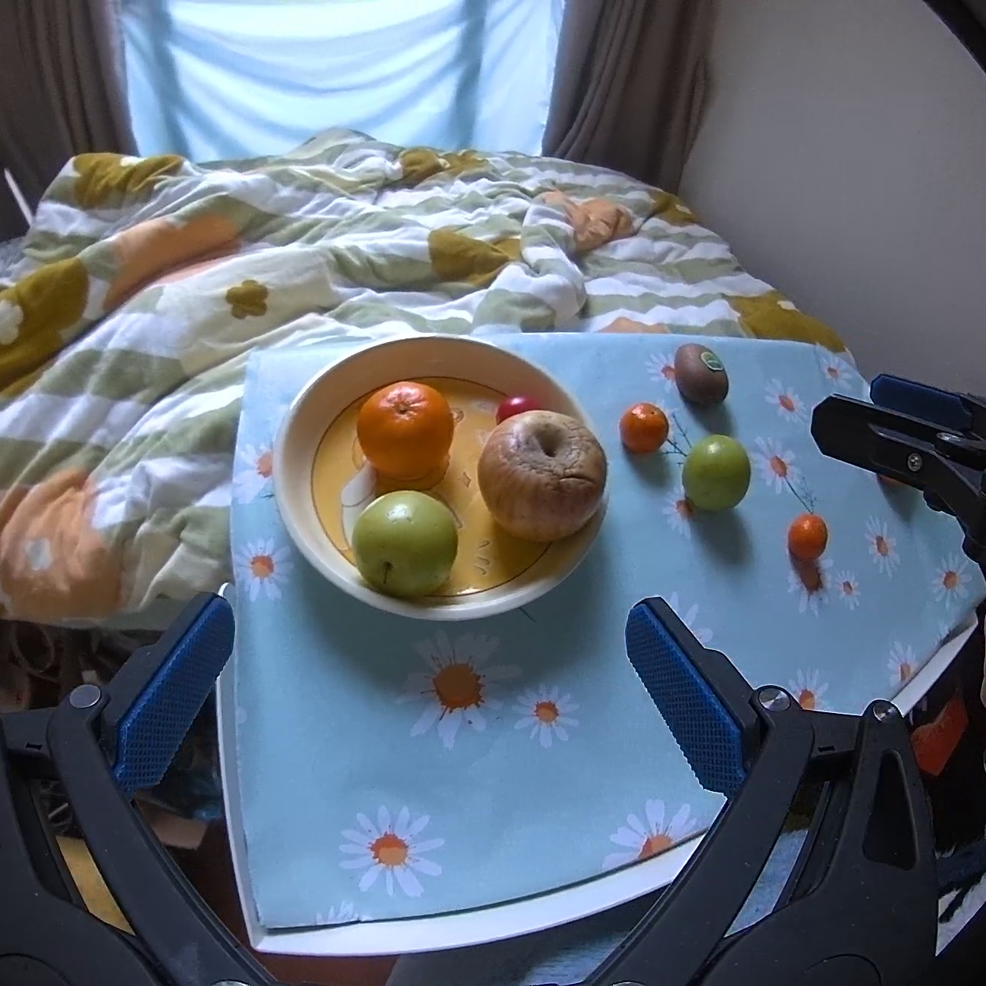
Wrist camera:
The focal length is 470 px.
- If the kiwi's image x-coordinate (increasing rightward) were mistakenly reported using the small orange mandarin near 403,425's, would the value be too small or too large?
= too small
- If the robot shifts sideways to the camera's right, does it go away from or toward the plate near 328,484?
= away from
